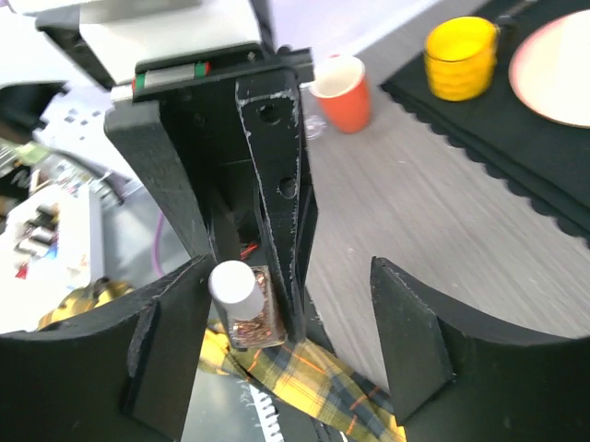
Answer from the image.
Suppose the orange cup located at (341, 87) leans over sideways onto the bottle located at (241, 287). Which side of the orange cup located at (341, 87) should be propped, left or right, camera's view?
Left
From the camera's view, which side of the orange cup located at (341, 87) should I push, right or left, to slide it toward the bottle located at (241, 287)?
Right
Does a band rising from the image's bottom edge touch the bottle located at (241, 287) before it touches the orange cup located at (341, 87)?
Yes
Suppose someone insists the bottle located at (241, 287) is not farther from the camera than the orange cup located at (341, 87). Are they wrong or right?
Right
